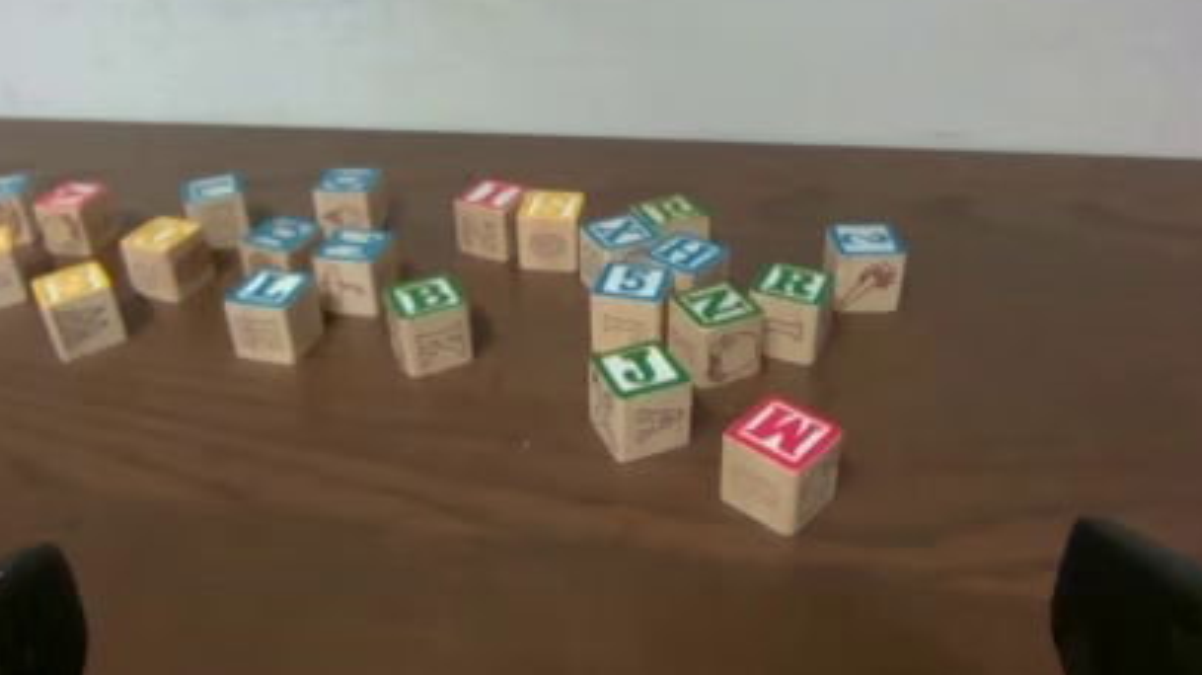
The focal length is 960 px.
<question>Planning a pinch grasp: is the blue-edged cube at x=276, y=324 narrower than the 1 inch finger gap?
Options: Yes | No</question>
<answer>No</answer>
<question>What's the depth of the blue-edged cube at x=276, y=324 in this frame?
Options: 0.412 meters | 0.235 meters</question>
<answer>0.412 meters</answer>
